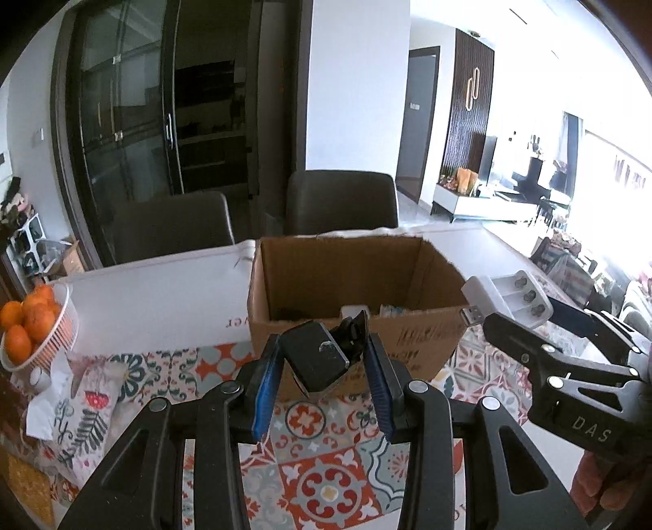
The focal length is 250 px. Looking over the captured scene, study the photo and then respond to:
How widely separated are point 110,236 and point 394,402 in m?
1.90

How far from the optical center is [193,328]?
377 mm

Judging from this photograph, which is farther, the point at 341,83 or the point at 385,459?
the point at 341,83

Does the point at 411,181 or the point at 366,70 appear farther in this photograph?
the point at 411,181

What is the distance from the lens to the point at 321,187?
2.508ft

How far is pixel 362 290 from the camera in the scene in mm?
381

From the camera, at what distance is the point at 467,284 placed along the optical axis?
0.15 m

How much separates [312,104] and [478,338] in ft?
4.26

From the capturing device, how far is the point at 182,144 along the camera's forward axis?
95.80 inches

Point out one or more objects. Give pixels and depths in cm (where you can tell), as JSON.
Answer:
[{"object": "open cardboard box", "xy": [414, 340], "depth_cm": 23.7}, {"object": "floral pouch", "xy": [88, 408]}, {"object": "black rectangular gadget", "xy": [316, 361], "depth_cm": 10.2}]

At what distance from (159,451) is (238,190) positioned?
10.820 ft

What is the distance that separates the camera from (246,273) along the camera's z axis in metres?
0.50

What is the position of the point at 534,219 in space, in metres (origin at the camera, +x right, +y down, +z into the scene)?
(3.313, -0.905, 2.812)

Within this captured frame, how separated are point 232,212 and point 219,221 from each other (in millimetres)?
2019

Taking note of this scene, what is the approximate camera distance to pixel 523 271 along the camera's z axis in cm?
15.7

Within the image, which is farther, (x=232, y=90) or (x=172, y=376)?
(x=232, y=90)

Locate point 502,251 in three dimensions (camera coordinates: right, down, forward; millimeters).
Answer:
(573, -81, 648)

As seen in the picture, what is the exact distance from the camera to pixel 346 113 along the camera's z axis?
1.18 meters
